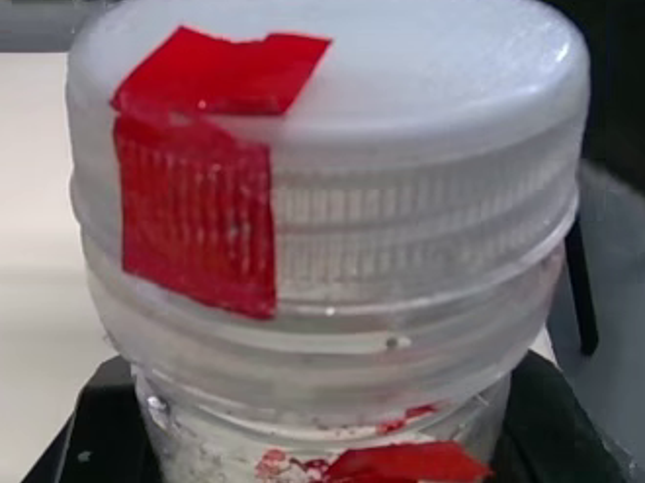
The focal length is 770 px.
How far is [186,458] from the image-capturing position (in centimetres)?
6.0

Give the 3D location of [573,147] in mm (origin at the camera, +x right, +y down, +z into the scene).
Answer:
(17, -6, 56)

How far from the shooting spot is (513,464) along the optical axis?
0.213 feet

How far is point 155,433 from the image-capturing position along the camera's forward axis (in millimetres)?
63

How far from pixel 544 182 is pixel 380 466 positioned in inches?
0.91

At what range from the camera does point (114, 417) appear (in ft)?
0.220

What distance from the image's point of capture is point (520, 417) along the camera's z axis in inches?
2.68

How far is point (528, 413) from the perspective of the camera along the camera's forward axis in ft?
0.226

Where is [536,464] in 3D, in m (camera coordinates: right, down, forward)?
(0.017, 0.018, 0.064)

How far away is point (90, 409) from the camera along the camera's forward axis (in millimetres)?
68

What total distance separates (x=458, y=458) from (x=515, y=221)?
0.76 inches

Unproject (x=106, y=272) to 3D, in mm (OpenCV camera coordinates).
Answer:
(-16, 2, 55)

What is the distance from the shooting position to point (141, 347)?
0.181 ft

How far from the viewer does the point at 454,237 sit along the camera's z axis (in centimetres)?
5.1
